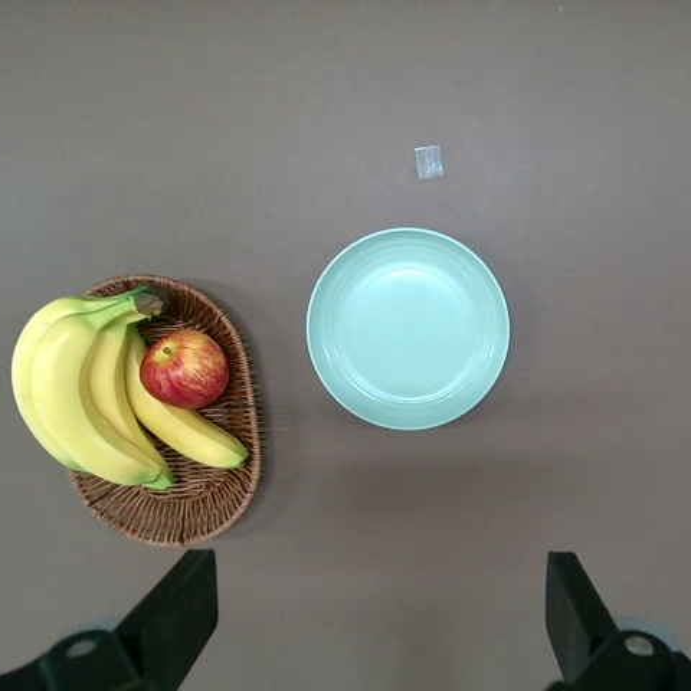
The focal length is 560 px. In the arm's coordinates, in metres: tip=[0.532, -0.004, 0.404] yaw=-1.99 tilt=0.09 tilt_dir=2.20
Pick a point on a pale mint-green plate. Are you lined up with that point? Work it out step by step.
Pale mint-green plate: pixel (408, 328)
Spot straight below the gripper: (427, 346)
Gap right in the picture ≈ -0.019 m
Gap up in the picture ≈ 0.018 m
Picture right, in the arm's axes = (cos(yaw), sin(yaw)) = (cos(-1.99), sin(-1.99)) = (-0.407, -0.913)
Picture up, in the arm's axes = (-sin(yaw), cos(yaw)) = (0.913, -0.407)
Move = gap right · picture right + gap up · picture up = -0.019 · (-0.407, -0.913) + 0.018 · (0.913, -0.407) = (0.024, 0.010) m
Goal = tip + move = (0.532, -0.004) + (0.024, 0.010) = (0.556, 0.006) m
Length of the move = √(0.024² + 0.010²) = 0.026 m
Lined up (within 0.02 m)? 0.026 ≥ 0.02, so no
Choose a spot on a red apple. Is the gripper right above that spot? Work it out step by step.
Red apple: pixel (186, 367)
Spot straight below the gripper: (427, 346)
Gap right in the picture ≈ -0.225 m
Gap up in the picture ≈ -0.008 m
Picture right, in the arm's axes = (cos(yaw), sin(yaw)) = (cos(-1.99), sin(-1.99)) = (-0.407, -0.913)
Picture up, in the arm's axes = (-sin(yaw), cos(yaw)) = (0.913, -0.407)
Move = gap right · picture right + gap up · picture up = -0.225 · (-0.407, -0.913) + (-0.008) · (0.913, -0.407) = (0.084, 0.209) m
Goal = tip + move = (0.532, -0.004) + (0.084, 0.209) = (0.616, 0.205) m
Length of the move = √(0.084² + 0.209²) = 0.225 m
Lined up (within 0.02 m)? 0.225 ≥ 0.02, so no
